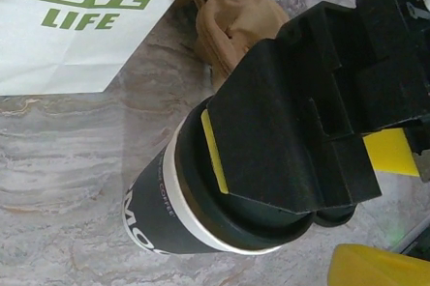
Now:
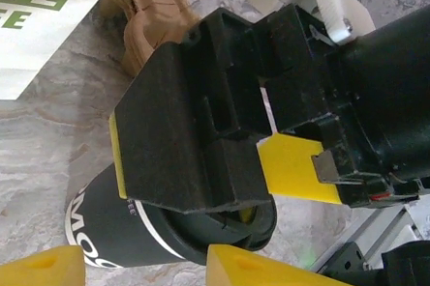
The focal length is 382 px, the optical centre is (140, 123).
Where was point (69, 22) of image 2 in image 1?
[151, 19]
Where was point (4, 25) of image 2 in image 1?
[97, 27]
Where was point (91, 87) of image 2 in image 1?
[168, 75]
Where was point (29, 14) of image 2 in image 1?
[118, 15]
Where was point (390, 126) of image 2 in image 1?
moved
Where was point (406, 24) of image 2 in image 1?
moved
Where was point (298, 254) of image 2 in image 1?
[385, 229]
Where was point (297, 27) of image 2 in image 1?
moved
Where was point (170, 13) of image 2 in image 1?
out of view
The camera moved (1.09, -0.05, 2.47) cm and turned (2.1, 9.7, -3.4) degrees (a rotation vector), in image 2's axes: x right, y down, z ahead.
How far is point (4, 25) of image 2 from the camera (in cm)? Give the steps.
In image 1: (97, 27)
Lens distortion: small
Without the rotation = (97, 27) rotated by (-2.1, -9.7, 3.4) degrees = (36, 35)
Disparity in x = 36 - 4 = 32 px
Pixels from centre = 36 - 140 = -104 px
Depth = (focal length × move right - pixels from centre × move ahead) / disparity = (382 × 1.09 - (-104) × 2.47) / 32 = (416.38 - (-256.88)) / 32 = 673.26 / 32 = 21.0 cm
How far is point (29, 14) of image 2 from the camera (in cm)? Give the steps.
In image 1: (118, 15)
Lens distortion: small
Without the rotation = (118, 15) rotated by (-2.1, -9.7, 3.4) degrees = (59, 25)
Disparity in x = 59 - 29 = 30 px
Pixels from centre = 59 - 140 = -81 px
Depth = (focal length × move right - pixels from centre × move ahead) / disparity = (382 × 1.09 - (-81) × 2.47) / 30 = (416.38 - (-200.07)) / 30 = 616.45 / 30 = 20.5 cm
